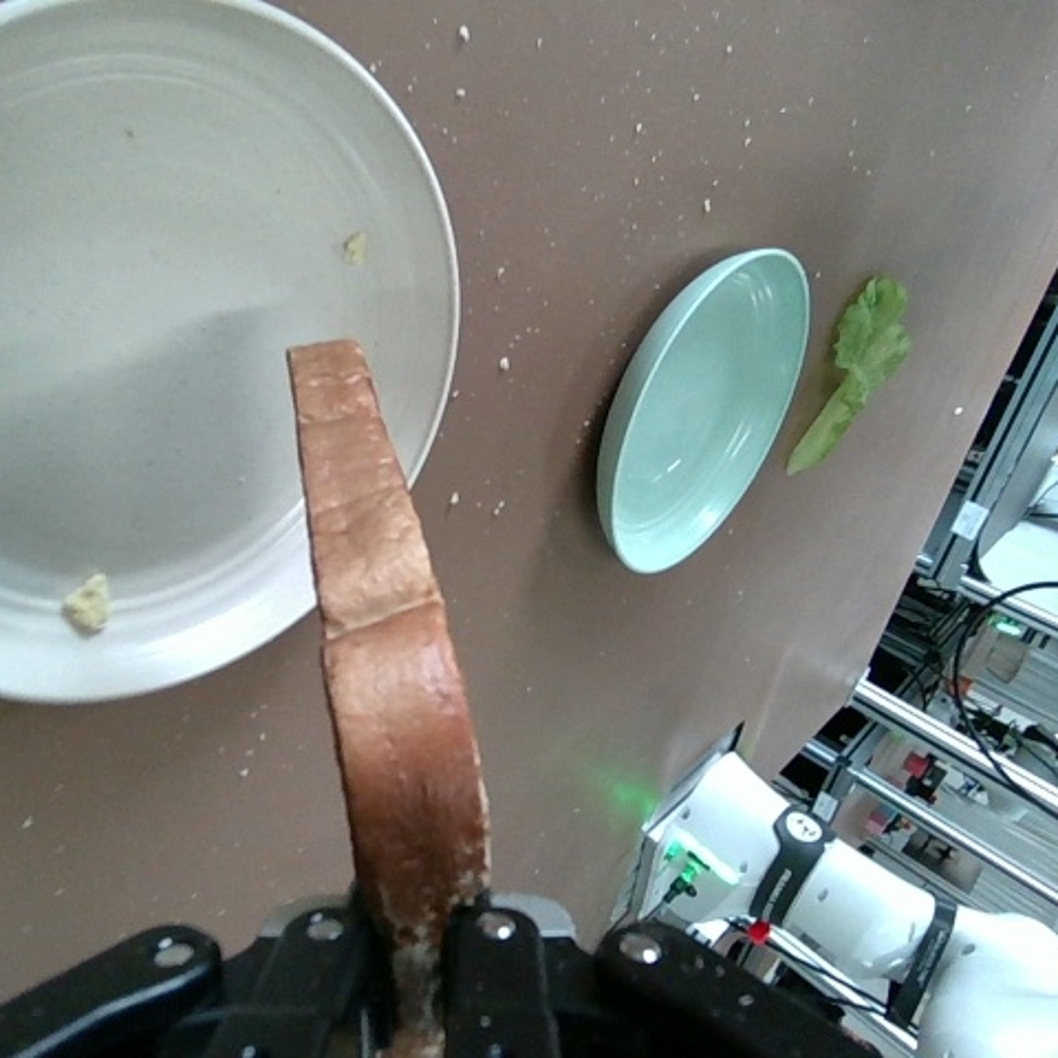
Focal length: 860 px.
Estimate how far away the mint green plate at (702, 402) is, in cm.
47.7
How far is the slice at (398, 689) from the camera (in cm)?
11.6
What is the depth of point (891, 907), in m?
0.846
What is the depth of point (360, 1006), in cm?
11.4
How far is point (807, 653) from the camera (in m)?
1.106
